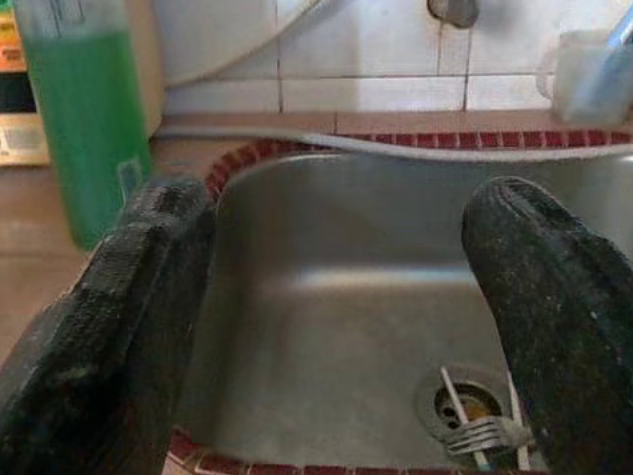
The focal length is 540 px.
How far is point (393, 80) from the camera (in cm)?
54.7
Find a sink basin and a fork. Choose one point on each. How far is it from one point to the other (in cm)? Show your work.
Sink basin: pixel (344, 295), depth ≈ 52.2 cm
Fork: pixel (489, 432), depth ≈ 39.2 cm
Gap in the image plane ≈ 11.9 cm
Depth gap = 52.2 - 39.2 = 13.0 cm
Straight-line distance = √(gap in the image plane² + depth gap²) = √(11.9² + 13.0²) = 17.6 cm
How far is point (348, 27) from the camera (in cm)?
52.8
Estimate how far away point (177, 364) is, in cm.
8.1
